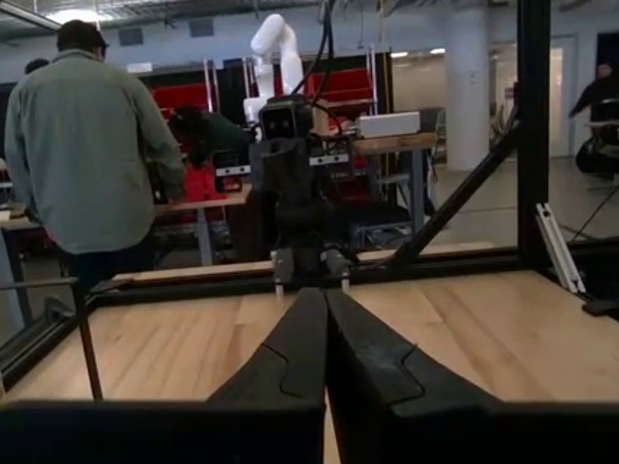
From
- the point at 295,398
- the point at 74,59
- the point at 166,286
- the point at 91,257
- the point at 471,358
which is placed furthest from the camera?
the point at 91,257

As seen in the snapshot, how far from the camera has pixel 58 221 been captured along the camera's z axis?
72.95 inches

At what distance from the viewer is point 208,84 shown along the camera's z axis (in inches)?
180.58

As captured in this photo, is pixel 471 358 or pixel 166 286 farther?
pixel 166 286

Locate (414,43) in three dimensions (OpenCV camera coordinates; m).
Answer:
(1.136, -2.040, 5.110)

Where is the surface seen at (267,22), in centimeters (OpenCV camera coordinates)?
(-20.0, -99.6, 220.9)

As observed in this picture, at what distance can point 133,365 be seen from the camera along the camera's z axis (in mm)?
557

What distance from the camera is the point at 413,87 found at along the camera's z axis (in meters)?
5.20

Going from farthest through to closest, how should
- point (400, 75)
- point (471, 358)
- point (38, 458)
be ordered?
point (400, 75) > point (471, 358) > point (38, 458)

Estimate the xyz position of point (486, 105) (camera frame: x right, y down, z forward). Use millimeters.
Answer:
(1946, -1388, 5216)

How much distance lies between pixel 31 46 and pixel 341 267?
547.5 cm

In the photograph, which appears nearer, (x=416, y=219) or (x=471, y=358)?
(x=471, y=358)

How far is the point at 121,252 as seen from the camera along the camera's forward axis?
1987 millimetres

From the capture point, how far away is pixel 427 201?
2.71 m

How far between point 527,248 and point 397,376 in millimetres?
798

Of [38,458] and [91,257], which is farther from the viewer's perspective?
[91,257]

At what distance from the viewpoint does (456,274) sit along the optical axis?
0.79m

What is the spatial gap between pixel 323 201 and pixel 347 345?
659 millimetres

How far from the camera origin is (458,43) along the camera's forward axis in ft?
16.77

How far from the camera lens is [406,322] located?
62.4cm

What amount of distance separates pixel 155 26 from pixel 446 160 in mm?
3530

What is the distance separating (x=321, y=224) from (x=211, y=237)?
2024 millimetres

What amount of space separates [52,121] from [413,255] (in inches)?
61.21
